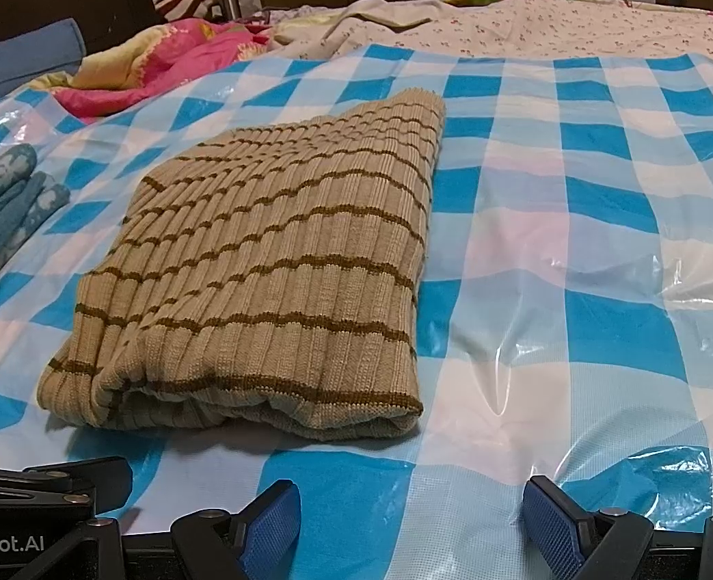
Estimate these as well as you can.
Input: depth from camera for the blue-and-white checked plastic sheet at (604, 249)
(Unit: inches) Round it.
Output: Estimated at 10 inches.
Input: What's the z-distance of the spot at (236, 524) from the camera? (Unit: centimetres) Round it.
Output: It's roughly 9 centimetres from the lens.
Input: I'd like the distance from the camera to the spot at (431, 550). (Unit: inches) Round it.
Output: The depth is 5 inches.
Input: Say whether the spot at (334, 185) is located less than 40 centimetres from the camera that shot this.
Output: Yes
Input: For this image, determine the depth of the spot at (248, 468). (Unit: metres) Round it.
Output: Somewhere near 0.18 metres.
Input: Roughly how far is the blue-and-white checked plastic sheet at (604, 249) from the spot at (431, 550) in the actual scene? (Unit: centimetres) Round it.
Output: 18 centimetres
